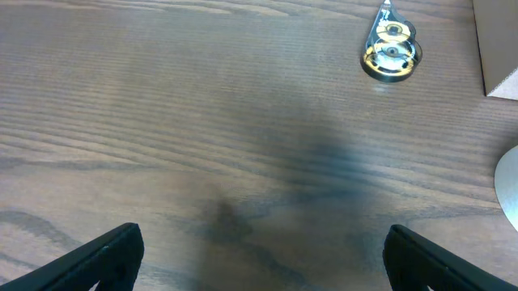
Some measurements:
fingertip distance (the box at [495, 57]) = 24.0 cm
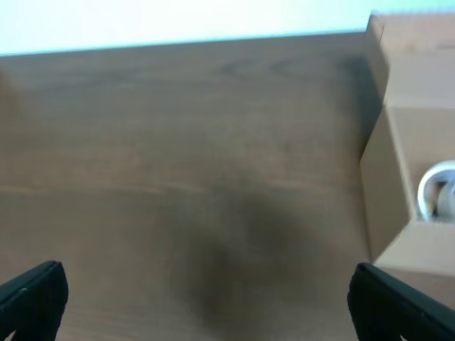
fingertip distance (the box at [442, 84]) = 35.6 cm
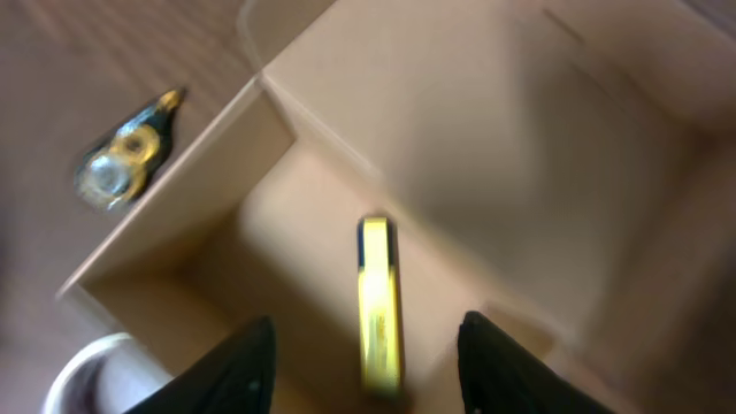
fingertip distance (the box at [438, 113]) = 12.0 cm
